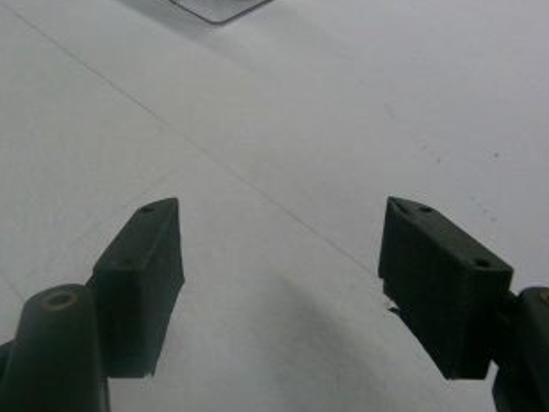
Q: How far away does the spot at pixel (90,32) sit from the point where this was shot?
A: About 22.5 cm.
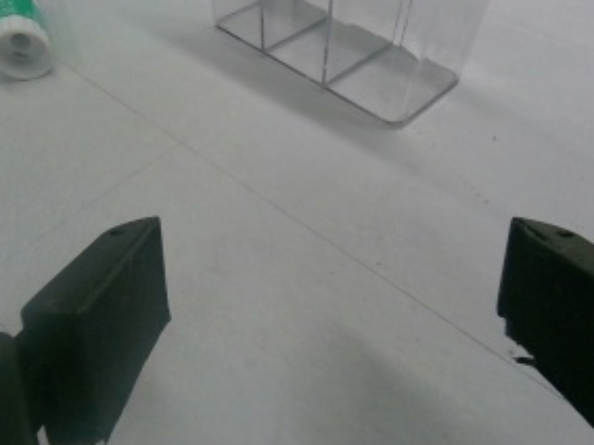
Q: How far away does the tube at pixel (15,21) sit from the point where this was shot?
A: About 20.1 cm.
